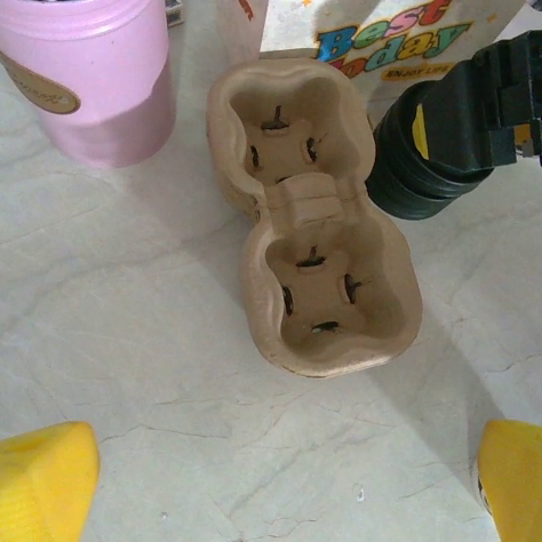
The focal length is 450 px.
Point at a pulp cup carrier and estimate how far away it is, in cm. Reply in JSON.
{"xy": [313, 276], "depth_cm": 31.9}
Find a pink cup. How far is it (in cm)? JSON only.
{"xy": [97, 69], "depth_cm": 25.3}
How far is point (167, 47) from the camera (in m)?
0.300
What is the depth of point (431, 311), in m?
0.368
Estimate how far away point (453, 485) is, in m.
0.334
